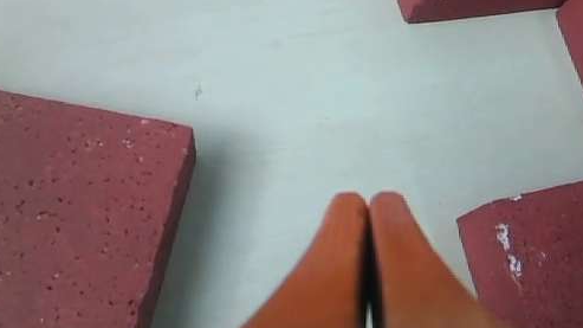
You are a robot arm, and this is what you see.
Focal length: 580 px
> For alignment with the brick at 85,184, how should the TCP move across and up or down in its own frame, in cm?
left by 12.1 centimeters, down by 5.8 centimeters
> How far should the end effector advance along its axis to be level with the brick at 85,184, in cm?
roughly 12.2 centimeters
